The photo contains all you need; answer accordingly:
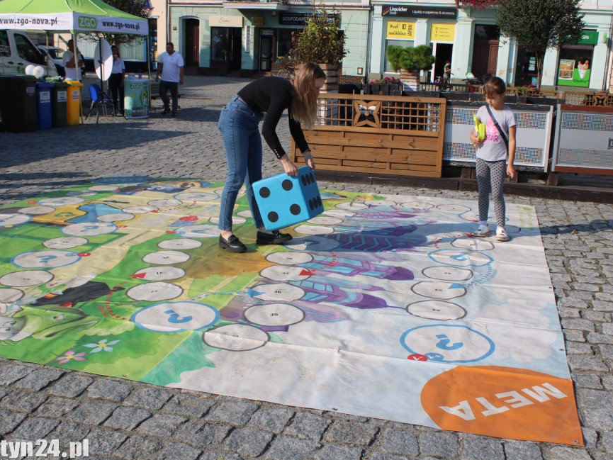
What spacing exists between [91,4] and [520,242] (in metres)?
12.1

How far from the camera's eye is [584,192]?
769 cm

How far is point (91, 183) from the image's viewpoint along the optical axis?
7.81 m

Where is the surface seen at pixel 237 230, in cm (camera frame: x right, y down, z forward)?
(-67, 0, 595)

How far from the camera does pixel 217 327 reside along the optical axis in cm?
375

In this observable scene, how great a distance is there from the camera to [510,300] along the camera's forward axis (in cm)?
431

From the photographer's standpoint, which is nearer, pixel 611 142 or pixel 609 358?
pixel 609 358

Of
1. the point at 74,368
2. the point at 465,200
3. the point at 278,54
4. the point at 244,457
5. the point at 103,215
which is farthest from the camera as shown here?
the point at 278,54

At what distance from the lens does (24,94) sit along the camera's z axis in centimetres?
1226

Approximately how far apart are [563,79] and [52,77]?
75.4 ft

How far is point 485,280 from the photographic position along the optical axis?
4719 mm

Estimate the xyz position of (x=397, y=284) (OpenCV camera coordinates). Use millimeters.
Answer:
(687, 410, 4575)

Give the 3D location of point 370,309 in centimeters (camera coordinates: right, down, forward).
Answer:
(43, 53, 410)

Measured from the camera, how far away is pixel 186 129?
13352mm

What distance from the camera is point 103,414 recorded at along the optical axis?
2866mm

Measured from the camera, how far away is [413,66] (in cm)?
1567

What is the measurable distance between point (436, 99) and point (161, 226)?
417cm

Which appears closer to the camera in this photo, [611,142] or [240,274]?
[240,274]

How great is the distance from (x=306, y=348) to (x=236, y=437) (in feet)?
2.92

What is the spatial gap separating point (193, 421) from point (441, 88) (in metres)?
14.4

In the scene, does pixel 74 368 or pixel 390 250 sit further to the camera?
pixel 390 250

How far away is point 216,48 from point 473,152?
98.8 ft

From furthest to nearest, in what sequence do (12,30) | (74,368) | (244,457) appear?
1. (12,30)
2. (74,368)
3. (244,457)
